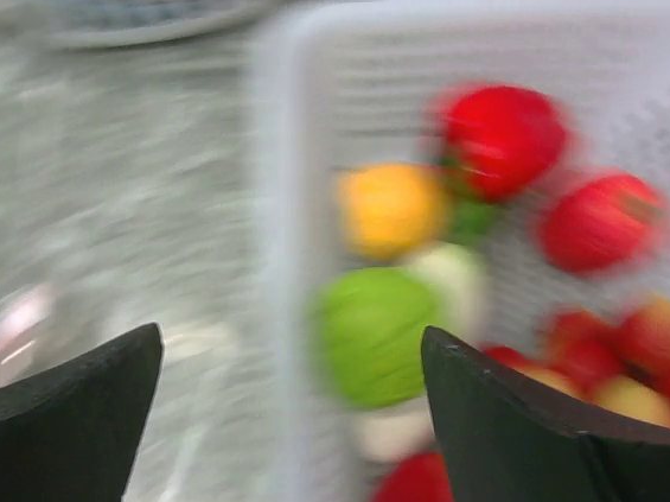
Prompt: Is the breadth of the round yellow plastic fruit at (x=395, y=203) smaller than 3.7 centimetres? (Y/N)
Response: N

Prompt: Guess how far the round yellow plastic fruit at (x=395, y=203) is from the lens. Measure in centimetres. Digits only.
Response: 26.9

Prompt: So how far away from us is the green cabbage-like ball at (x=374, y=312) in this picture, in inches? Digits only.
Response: 8.4

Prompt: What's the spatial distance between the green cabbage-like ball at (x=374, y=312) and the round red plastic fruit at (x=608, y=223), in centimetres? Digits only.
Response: 15.7

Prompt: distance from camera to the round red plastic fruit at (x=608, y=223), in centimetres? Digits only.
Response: 26.3

